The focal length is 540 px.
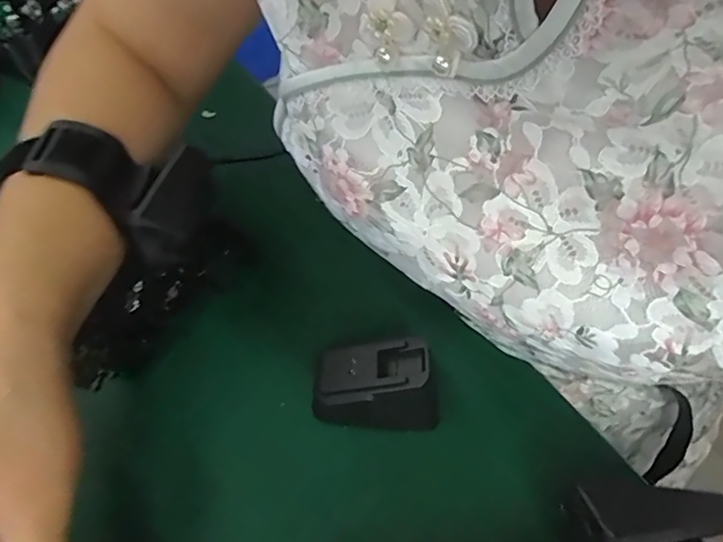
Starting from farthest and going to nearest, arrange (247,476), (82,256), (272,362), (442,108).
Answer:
1. (272,362)
2. (247,476)
3. (82,256)
4. (442,108)

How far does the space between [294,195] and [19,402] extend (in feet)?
0.648

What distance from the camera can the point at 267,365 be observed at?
1.061 ft

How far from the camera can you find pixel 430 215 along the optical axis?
213 millimetres

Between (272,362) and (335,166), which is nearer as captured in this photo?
(335,166)

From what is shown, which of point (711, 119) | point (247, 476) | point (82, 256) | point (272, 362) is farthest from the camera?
point (272, 362)

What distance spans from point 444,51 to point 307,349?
199 mm

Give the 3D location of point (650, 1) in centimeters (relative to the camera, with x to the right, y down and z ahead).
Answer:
(7.5, -7.0, 13.9)

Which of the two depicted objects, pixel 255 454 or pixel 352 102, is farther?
pixel 255 454

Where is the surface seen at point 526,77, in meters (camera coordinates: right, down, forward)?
(0.052, -0.061, 0.170)

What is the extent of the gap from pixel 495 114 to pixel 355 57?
0.196ft

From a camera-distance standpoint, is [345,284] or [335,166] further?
[345,284]

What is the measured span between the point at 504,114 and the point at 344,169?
2.67 inches

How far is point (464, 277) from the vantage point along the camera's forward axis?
0.710ft

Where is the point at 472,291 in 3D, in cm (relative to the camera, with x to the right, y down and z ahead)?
(4.5, 0.8, 21.7)

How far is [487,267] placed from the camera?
20.5 centimetres

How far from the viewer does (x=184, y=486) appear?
11.19 inches

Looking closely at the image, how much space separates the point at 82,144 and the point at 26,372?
11.5cm

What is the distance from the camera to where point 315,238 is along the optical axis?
1.130ft

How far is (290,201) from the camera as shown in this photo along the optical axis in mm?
344

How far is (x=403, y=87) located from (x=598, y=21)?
7.8 centimetres

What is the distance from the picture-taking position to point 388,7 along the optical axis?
0.195 m

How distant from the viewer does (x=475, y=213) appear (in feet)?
0.662
